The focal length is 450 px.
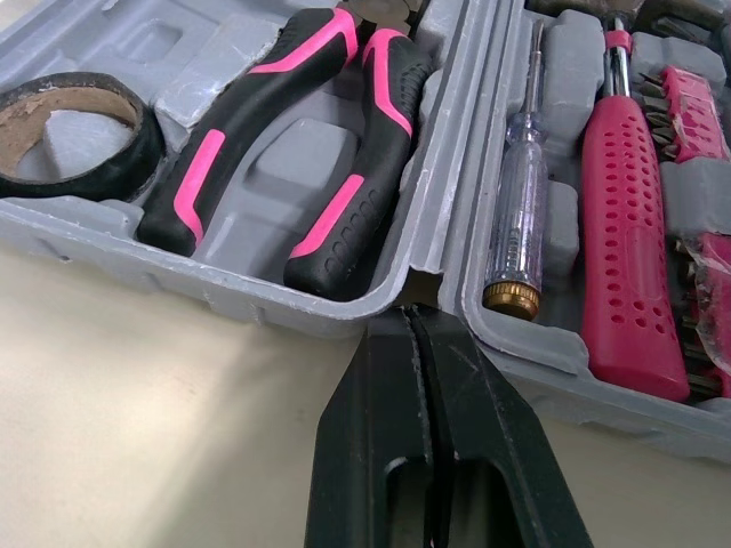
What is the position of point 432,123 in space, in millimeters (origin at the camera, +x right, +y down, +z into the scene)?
(16, -39, 116)

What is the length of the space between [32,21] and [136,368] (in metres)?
0.10

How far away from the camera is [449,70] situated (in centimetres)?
12.9

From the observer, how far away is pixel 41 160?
0.12 m

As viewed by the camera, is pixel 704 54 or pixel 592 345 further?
pixel 704 54

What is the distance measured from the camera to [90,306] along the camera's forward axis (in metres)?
0.11

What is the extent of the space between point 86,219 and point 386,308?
0.222 ft

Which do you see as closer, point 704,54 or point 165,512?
point 165,512

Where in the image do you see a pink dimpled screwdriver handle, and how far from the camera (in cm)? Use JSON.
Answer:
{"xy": [624, 228], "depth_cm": 11.1}

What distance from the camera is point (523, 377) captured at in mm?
87

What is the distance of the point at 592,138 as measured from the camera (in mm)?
132

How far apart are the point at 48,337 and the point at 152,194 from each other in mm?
41

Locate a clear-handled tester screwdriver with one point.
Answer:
(515, 194)

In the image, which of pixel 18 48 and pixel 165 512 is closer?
pixel 165 512

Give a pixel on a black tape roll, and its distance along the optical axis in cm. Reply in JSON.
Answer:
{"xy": [137, 144], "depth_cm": 11.0}

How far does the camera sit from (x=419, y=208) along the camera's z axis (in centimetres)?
10.0

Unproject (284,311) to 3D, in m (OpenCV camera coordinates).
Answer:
(-0.017, 0.007, 0.092)

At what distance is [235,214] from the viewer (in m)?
0.12

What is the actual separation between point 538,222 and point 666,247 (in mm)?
38

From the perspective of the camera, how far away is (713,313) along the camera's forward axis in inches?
4.02
